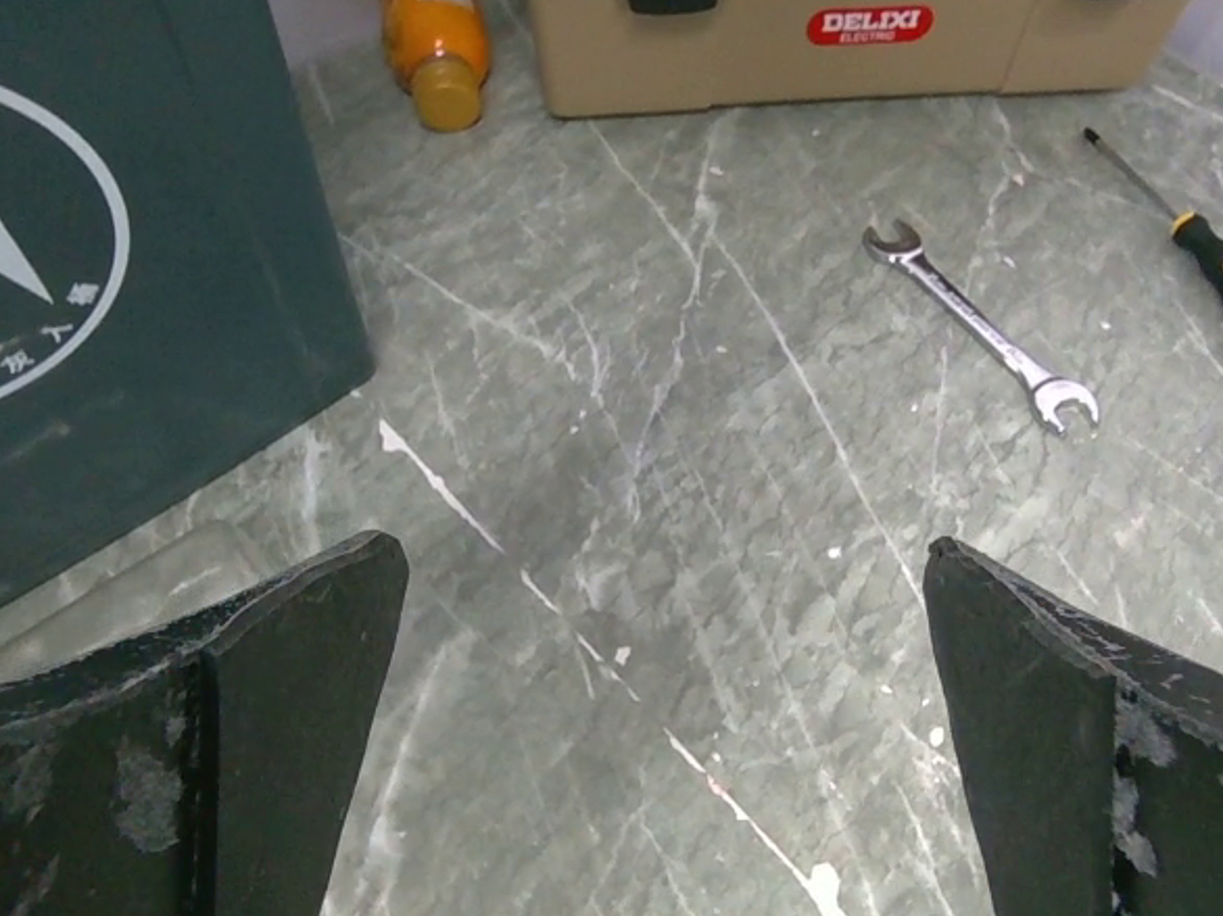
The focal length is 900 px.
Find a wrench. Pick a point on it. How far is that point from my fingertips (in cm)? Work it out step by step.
Where the fingertips would meet: at (661, 552), depth ≈ 14.9 cm
Wrench: at (1054, 393), depth ≈ 48.5 cm
Forward = object depth − fingertip depth = 48.5 − 14.9 = 33.6 cm
Right of the fingertips ≈ 19.8 cm
Down from the fingertips ≈ -4.6 cm
Straight-line distance = √(forward² + right² + down²) = √(33.6² + 19.8² + (-4.6)²) = 39.3 cm
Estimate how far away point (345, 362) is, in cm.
44.5
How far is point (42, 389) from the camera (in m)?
0.323
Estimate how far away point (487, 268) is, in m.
0.516
